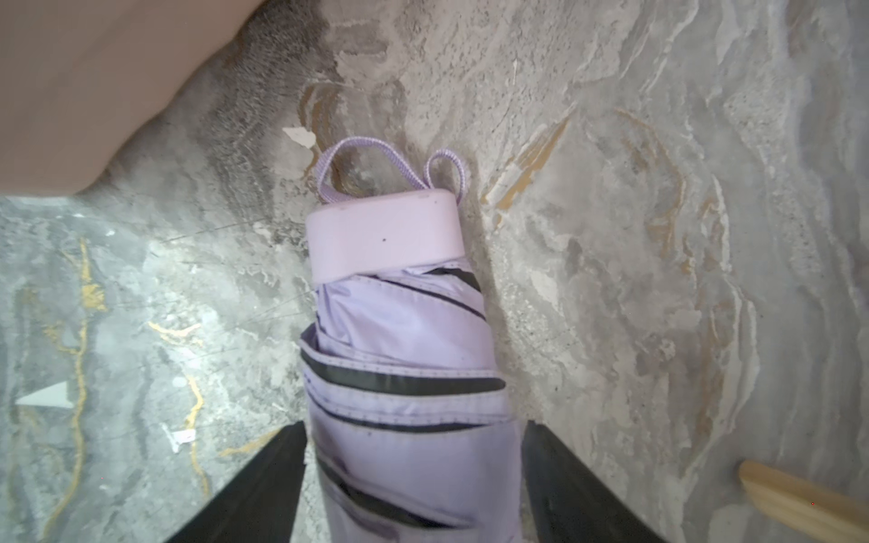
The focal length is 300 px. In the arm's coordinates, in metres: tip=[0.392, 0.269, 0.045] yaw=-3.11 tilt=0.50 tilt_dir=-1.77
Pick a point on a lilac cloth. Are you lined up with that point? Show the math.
Lilac cloth: at (404, 358)
Where the gripper would land: (410, 400)
Offset right in the picture ≈ -0.004 m
Offset up in the picture ≈ 0.024 m
Picture right, in the arm's axes = (cos(yaw), sin(yaw)) = (cos(-3.11), sin(-3.11)) = (-1.000, -0.032)
Picture up, in the arm's axes = (-sin(yaw), cos(yaw)) = (0.032, -1.000)
Move = offset right × picture right + offset up × picture up = -0.004 × (-1.000, -0.032) + 0.024 × (0.032, -1.000) = (0.005, -0.024) m
Goal = tip + move = (0.392, 0.269) + (0.005, -0.024) = (0.397, 0.245) m
Distance to move = √(0.005² + (-0.024)²) = 0.025 m
Lined up (within 0.02 m)? 0.025 ≥ 0.02, so no
